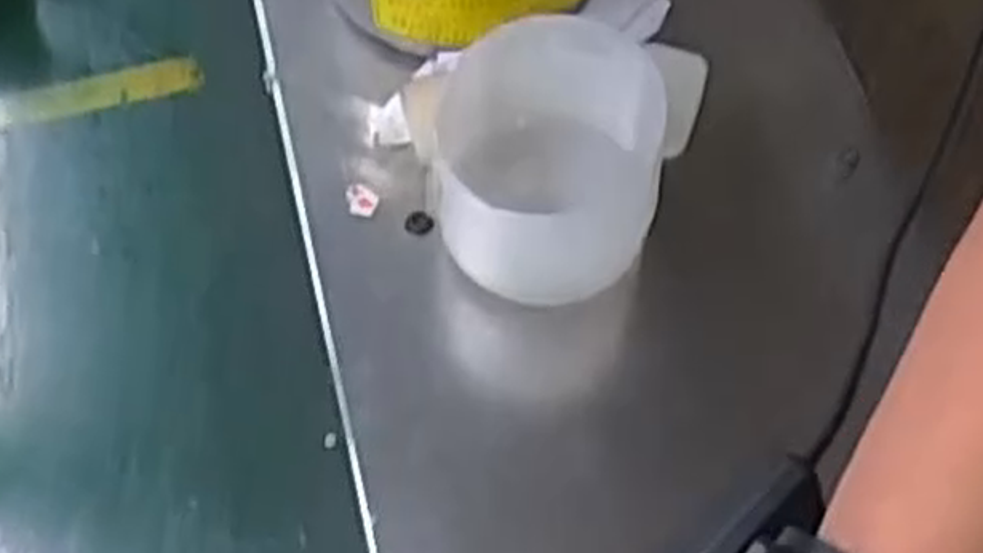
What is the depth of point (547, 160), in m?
0.491
